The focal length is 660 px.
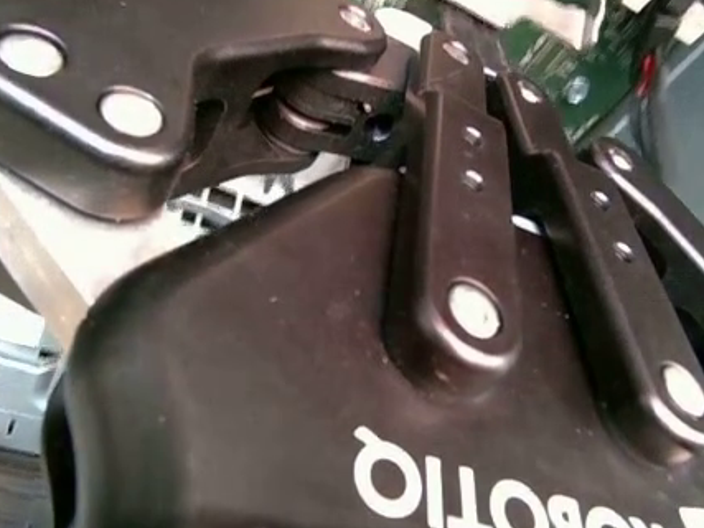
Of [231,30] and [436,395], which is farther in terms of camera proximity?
[231,30]

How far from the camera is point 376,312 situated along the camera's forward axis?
66mm

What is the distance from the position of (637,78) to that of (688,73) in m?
0.024

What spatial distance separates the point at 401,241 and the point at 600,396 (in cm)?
2.7

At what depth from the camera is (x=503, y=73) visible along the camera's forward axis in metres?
0.112

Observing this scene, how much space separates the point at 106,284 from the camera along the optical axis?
67mm

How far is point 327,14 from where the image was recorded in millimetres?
100

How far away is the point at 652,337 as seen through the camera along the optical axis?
0.070 m

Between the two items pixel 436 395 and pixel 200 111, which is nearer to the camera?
pixel 436 395

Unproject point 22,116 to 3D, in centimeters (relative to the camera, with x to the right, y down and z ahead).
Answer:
(-3.2, -1.4, 6.4)

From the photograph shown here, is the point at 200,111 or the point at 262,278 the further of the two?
the point at 200,111

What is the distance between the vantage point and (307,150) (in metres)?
0.107

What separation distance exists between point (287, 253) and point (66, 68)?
3.1 cm

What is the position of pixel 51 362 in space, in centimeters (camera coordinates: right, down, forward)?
(-8.6, 2.8, 19.3)

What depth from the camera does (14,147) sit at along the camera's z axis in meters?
0.067

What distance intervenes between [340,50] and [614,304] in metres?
0.054

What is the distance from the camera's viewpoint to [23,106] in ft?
0.209

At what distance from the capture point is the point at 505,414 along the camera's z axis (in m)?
0.064

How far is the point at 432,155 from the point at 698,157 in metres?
0.136

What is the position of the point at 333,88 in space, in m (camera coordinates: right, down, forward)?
(-0.003, -0.027, 0.101)
